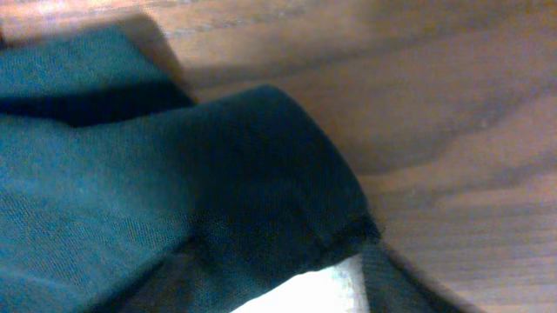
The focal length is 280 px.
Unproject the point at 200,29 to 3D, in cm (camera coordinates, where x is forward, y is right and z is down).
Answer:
(9.3, -2.5, -4.2)

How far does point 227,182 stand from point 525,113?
0.096 m

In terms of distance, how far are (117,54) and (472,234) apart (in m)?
0.134

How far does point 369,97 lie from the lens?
91 mm

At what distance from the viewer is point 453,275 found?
98 mm

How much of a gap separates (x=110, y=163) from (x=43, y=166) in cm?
2.7

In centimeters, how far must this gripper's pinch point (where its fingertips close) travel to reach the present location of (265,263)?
0.4

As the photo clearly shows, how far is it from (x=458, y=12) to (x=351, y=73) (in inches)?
1.41

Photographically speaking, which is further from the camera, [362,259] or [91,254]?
[91,254]

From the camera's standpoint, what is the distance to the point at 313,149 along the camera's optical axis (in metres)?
0.090

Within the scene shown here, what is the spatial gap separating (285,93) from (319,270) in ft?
0.205

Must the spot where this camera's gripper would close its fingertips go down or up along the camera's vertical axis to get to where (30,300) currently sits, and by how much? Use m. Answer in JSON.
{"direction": "down", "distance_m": 0.025}

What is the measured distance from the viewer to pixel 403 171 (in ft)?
0.309

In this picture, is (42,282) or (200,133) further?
(42,282)

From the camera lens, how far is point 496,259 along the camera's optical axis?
0.096 meters

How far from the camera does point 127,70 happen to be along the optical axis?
93 millimetres

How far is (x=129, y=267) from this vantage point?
0.103m

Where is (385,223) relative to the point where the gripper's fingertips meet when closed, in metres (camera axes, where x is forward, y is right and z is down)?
(0.003, 0.038, -0.011)

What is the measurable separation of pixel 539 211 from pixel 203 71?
12.0 cm

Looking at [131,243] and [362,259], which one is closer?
[362,259]

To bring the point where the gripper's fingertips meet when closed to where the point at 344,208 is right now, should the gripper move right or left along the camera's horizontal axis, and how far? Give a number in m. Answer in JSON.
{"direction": "right", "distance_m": 0.022}

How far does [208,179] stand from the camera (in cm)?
9.1

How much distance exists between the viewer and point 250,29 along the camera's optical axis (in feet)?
0.300

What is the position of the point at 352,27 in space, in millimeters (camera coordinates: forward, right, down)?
(88, 24, -40)

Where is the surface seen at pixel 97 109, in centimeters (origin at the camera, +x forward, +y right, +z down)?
(9.6, -6.1, -1.6)
